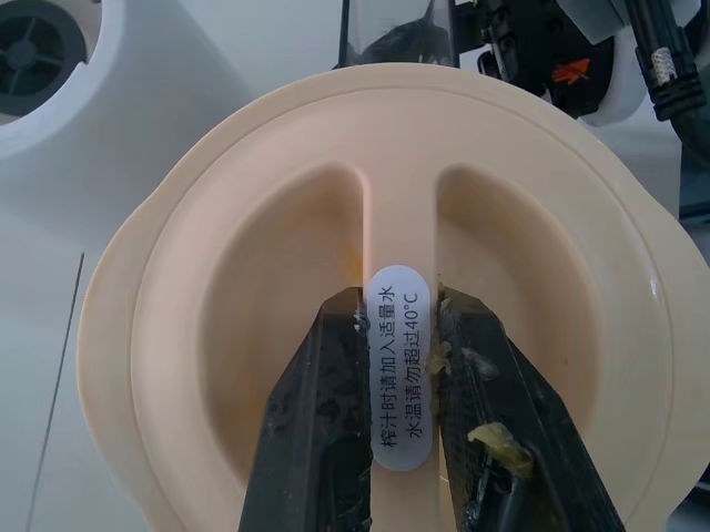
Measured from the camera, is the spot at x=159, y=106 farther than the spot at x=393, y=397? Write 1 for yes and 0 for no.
1

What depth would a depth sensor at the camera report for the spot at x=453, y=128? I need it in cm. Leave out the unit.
9.9

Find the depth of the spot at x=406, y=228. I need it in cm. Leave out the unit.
9.3

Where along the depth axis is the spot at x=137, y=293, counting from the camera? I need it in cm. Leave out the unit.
9.6

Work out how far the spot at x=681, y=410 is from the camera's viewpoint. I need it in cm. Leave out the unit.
8.9

